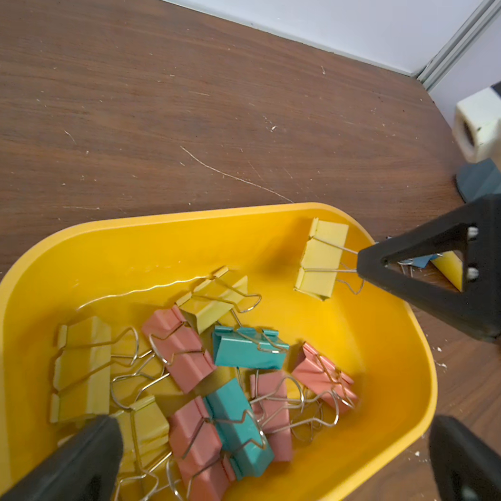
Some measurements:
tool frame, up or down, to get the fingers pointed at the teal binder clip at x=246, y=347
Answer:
Down.
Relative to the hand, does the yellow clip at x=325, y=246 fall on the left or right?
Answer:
Right.
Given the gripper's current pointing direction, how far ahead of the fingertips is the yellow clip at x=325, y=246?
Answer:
Around 138 millimeters.
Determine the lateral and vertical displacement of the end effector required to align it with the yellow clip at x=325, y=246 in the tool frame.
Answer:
Right by 39 millimeters / down by 20 millimeters.
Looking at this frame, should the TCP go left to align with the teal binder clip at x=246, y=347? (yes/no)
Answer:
Yes.
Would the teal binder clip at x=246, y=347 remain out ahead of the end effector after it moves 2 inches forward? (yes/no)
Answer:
Yes.
